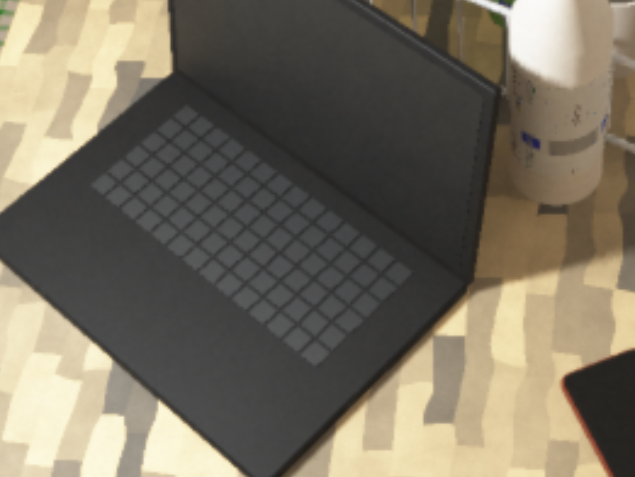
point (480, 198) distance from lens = 1.1 meters.
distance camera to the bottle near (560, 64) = 1.1 meters.
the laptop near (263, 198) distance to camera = 1.3 meters.
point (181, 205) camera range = 1.3 meters.
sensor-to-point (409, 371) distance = 1.2 meters.
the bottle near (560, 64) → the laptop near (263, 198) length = 0.3 meters.
